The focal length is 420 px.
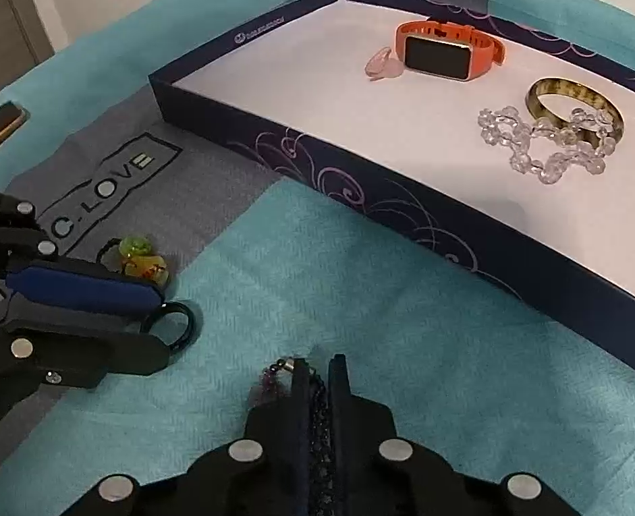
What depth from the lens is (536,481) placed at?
0.063 metres

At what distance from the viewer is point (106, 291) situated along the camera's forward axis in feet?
0.444

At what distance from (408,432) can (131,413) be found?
0.093 m

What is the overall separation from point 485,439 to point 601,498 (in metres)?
0.047

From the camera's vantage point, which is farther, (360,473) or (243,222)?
(243,222)

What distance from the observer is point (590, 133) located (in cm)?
17.5

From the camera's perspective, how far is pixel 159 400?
0.129m

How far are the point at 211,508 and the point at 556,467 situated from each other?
0.102 metres

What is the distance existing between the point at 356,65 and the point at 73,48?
1.162 feet

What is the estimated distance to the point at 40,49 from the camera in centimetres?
102.3

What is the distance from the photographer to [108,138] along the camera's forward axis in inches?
9.16

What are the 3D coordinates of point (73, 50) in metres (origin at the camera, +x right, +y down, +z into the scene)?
(-0.279, -0.240, 0.370)

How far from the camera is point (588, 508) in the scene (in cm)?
8.9

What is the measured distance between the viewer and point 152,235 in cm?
17.6

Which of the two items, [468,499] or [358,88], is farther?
[358,88]

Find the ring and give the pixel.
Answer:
(187,336)

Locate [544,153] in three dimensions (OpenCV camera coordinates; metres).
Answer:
(0.113, -0.053, 0.180)

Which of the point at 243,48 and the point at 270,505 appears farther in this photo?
the point at 243,48
